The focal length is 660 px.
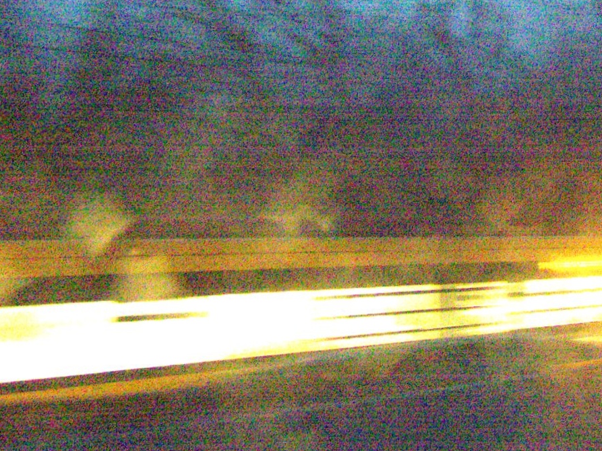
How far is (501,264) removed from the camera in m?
13.6

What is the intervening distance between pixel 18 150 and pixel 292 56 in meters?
14.4

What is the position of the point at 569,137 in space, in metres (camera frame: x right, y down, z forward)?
(12.97, -4.08, 30.52)

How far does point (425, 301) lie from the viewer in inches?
410

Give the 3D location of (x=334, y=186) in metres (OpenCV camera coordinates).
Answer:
(1.70, -1.85, 33.43)

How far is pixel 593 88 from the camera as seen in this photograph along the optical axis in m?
27.7

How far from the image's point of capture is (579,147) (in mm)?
32118

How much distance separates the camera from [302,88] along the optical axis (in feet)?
108

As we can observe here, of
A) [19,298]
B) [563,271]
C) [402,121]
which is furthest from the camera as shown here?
[402,121]

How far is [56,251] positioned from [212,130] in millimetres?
23875

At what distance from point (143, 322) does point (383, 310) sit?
5.25 meters

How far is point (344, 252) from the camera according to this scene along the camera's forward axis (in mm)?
12267

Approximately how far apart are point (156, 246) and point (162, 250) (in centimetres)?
11

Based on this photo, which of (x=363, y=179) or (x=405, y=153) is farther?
(x=363, y=179)

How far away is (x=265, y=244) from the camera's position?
462 inches

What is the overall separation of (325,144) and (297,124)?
6981 millimetres

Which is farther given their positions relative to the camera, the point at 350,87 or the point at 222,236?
the point at 350,87

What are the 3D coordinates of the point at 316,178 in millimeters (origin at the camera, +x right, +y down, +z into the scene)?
(717, -1888, 28228)

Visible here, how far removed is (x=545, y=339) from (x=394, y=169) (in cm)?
2161

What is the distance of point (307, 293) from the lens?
12.0m

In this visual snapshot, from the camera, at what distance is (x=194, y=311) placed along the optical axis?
11.3 metres

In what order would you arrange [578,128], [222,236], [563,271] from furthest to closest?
[578,128] > [563,271] > [222,236]

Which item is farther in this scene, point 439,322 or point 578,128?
point 578,128
